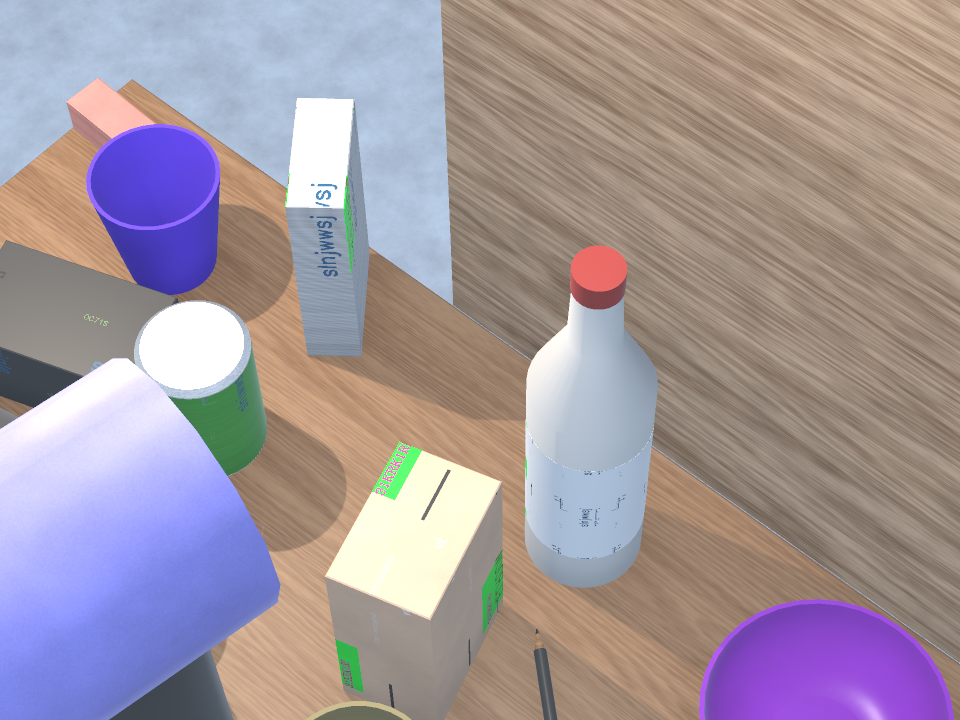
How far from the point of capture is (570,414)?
1183mm

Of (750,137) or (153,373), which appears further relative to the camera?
(750,137)

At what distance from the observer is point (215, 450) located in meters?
1.358

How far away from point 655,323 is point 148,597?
1364mm

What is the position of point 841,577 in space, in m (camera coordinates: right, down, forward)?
(0.369, 0.222, 2.138)

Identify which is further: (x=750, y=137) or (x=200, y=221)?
(x=750, y=137)

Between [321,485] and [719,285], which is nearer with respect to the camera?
[321,485]

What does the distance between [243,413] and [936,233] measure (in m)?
0.606

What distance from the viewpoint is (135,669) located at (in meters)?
0.728

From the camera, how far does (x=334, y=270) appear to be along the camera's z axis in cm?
135.7

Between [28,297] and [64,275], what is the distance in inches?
1.11

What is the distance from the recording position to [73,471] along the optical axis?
0.717 metres

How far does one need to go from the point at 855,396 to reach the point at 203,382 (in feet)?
2.542

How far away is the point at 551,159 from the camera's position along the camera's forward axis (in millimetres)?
1971

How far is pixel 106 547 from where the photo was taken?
2.329 ft

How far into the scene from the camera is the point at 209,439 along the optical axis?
1.345 m

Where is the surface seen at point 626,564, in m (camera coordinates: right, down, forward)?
(0.094, 0.131, 1.343)
